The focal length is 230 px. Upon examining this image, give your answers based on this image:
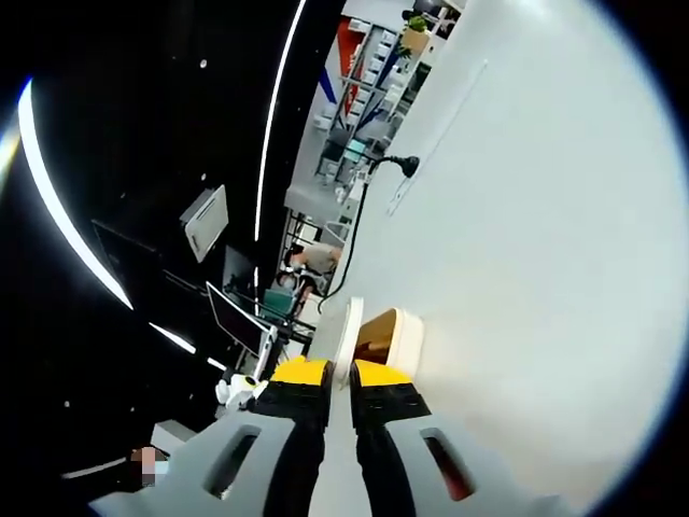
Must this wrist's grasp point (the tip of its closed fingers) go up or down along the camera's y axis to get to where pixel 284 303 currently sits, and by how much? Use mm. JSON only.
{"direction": "down", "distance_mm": 329}

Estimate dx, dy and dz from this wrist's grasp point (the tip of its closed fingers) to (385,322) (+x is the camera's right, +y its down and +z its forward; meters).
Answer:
(0.020, -0.009, 0.027)

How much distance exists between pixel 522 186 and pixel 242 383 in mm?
426

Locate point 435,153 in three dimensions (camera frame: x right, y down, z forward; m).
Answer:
(0.123, -0.136, 0.256)

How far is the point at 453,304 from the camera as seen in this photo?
0.121 meters

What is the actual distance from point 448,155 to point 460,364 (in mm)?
211

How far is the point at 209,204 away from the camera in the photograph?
280.2 centimetres

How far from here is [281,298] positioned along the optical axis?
1879 millimetres

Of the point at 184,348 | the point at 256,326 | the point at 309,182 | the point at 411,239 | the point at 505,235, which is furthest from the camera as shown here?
the point at 309,182

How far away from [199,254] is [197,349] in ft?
8.229

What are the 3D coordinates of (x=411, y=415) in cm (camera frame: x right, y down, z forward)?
(2.5, 5.5, 6.3)

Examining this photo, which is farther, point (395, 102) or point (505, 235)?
point (395, 102)

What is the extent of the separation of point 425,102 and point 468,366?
57.7 cm

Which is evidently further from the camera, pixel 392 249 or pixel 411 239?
pixel 392 249

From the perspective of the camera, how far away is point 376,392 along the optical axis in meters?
0.080

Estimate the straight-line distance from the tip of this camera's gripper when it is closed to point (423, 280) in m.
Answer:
0.079

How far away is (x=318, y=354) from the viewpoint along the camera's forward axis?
46.2 centimetres

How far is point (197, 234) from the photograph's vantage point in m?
2.803

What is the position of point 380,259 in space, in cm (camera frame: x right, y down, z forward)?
(5.6, 0.2, 31.9)

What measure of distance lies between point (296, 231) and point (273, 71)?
425.1cm

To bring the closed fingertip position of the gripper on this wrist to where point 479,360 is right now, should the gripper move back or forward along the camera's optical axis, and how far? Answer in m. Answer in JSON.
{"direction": "back", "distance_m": 0.046}

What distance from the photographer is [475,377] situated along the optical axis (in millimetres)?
79

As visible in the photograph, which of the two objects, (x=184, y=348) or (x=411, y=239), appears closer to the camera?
(x=411, y=239)

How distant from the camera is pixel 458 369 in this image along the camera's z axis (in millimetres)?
92

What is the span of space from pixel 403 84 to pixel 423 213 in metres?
2.783

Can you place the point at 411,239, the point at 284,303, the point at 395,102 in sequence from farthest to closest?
the point at 395,102, the point at 284,303, the point at 411,239

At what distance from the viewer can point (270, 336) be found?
1.838ft
